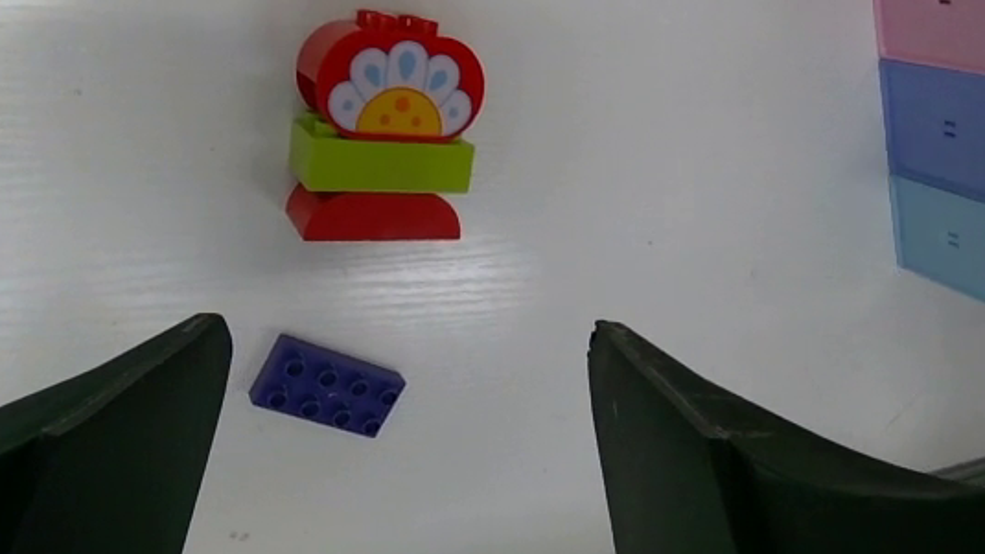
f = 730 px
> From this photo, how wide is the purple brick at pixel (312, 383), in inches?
That'd be about 1.3 in.
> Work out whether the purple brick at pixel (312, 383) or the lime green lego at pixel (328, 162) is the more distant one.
Looks like the purple brick.
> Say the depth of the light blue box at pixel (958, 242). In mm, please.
Roughly 406 mm.
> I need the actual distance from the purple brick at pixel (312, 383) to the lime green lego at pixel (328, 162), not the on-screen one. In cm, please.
Somewhere around 10.6 cm.
